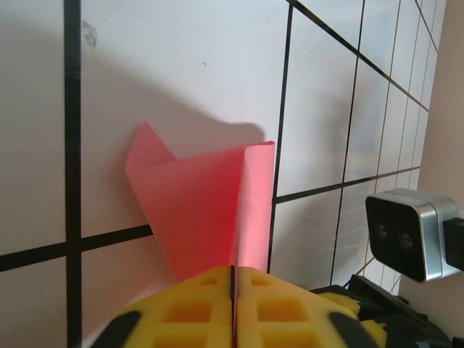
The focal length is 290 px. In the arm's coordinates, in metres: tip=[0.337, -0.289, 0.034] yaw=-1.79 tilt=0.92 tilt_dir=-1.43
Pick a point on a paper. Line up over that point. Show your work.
Paper: at (205, 203)
Where the gripper would land: (195, 262)
Error right in the image ≈ 0.006 m
Error up in the image ≈ 0.021 m
Image right, in the arm's axes = (cos(yaw), sin(yaw)) = (cos(-1.79), sin(-1.79)) = (-0.217, -0.976)
Image up, in the arm's axes = (-sin(yaw), cos(yaw)) = (0.976, -0.217)
Move = error right × image right + error up × image up = 0.006 × (-0.217, -0.976) + 0.021 × (0.976, -0.217) = (0.019, -0.010) m
New position = tip + move = (0.337, -0.289) + (0.019, -0.010) = (0.356, -0.299) m
Length of the move = √(0.019² + (-0.010)²) = 0.021 m
Lined up before the move (within 0.02 m)? 0.021 ≥ 0.02, so no
